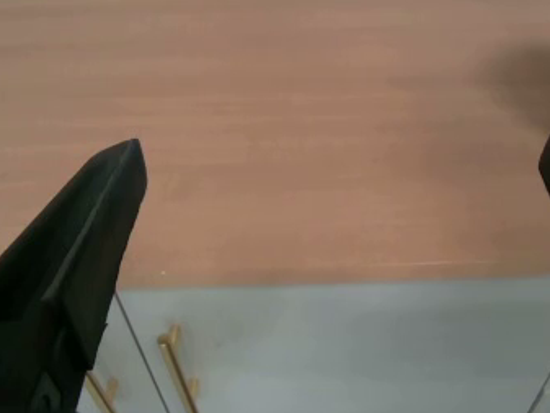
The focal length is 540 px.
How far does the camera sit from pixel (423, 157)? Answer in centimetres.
43.9 centimetres
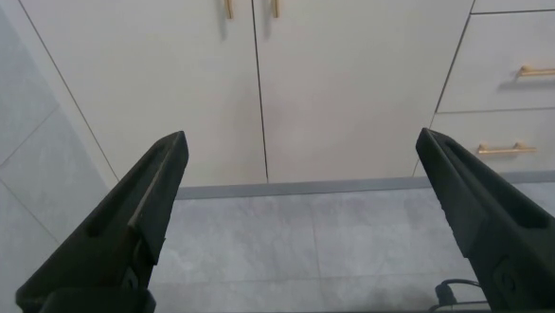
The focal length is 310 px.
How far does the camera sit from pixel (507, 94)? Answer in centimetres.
68.9 centimetres
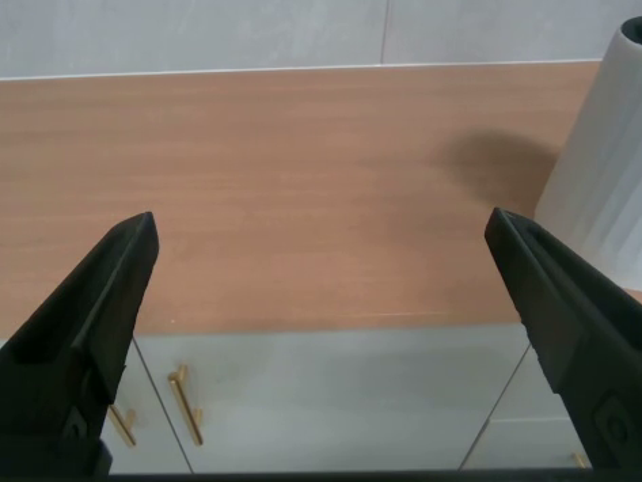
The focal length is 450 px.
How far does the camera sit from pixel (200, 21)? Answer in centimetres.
73.4 centimetres
